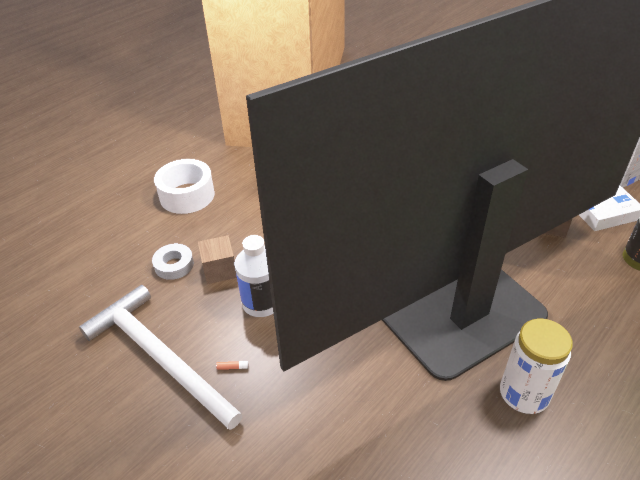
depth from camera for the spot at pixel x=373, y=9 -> Roughly 171.6 centimetres.
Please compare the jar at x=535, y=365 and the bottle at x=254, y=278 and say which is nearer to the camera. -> The jar.
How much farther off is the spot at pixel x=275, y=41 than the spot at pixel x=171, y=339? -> Roughly 18.1 centimetres.
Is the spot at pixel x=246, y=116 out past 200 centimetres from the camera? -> No.
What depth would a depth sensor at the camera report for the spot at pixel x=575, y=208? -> Roughly 89.5 centimetres.
